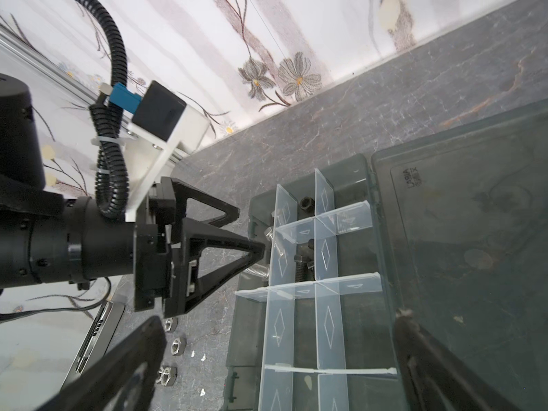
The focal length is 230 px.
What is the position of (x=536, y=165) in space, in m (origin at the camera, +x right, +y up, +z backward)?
(0.248, 0.035, -0.216)

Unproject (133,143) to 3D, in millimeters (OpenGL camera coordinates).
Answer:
(-97, 40, -158)

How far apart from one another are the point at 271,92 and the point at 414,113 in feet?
1.144

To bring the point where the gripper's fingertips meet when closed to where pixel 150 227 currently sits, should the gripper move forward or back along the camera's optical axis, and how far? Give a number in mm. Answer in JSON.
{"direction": "forward", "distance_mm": 62}

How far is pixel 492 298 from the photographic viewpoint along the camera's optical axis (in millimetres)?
198

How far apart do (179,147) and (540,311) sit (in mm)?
294

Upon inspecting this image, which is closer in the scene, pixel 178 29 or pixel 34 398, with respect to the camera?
pixel 178 29

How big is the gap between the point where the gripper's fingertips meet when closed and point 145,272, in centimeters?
10.6

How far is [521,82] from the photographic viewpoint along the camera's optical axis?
0.257m

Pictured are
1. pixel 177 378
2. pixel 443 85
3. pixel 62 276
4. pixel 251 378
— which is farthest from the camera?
pixel 177 378

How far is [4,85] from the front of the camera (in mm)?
122

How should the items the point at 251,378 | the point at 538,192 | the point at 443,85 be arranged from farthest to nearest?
the point at 443,85
the point at 251,378
the point at 538,192

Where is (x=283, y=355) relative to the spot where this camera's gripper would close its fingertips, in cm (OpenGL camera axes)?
(1.0, -11.0, -17.0)

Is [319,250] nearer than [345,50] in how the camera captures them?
Yes

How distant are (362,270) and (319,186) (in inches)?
4.36

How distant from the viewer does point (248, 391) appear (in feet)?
0.930

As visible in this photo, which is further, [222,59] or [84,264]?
[222,59]

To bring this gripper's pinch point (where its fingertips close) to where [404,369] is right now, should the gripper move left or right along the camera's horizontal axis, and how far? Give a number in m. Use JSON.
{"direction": "right", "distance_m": 0.049}

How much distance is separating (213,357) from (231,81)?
1.816 ft

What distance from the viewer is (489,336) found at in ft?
0.625

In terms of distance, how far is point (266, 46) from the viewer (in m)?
0.485

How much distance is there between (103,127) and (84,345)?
0.717 m

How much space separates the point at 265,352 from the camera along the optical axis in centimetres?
24.5

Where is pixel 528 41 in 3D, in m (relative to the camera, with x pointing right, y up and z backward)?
(0.305, 0.184, -0.271)

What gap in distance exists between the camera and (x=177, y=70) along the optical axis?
59.1cm

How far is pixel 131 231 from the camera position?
17.0cm

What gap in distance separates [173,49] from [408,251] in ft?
2.061
